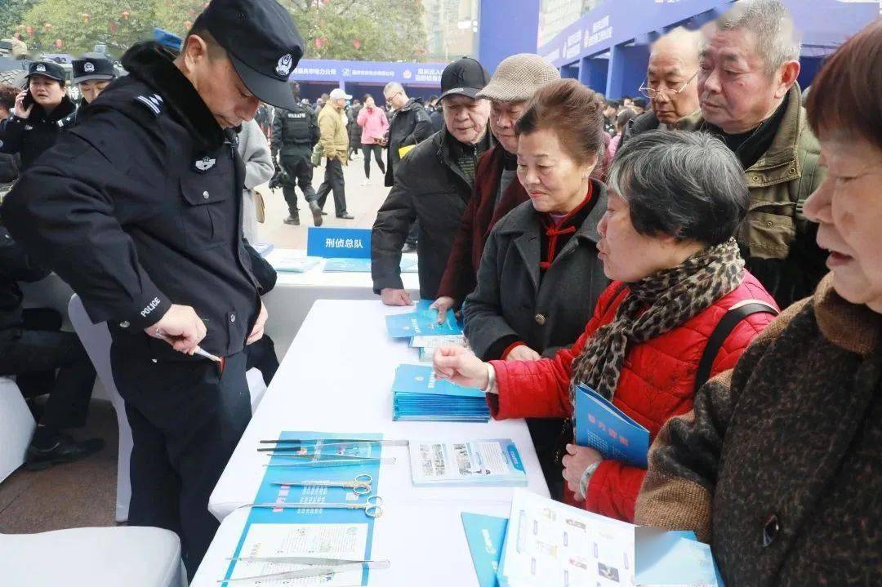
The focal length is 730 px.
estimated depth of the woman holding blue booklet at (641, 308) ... 1.37 m
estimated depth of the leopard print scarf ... 1.28 m
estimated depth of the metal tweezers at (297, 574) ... 1.09 m
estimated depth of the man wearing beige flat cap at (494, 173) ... 2.17 m
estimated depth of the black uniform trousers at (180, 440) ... 1.77 m
